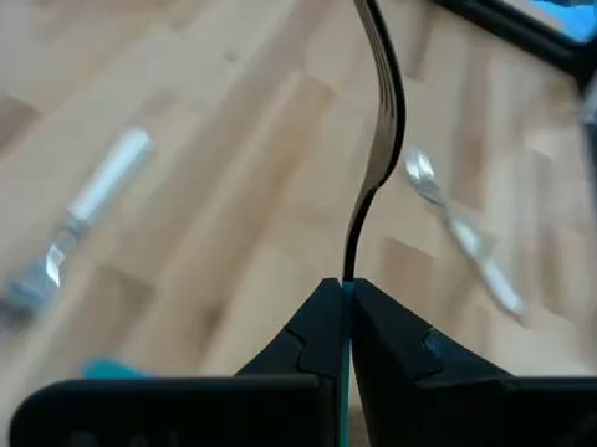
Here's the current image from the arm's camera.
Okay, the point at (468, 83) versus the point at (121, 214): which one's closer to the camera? The point at (121, 214).
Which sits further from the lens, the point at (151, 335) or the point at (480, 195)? The point at (480, 195).
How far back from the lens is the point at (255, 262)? Approx. 277 millimetres.
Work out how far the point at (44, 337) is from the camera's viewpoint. Approx. 217 millimetres.
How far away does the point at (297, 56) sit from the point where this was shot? Approx. 413 millimetres.
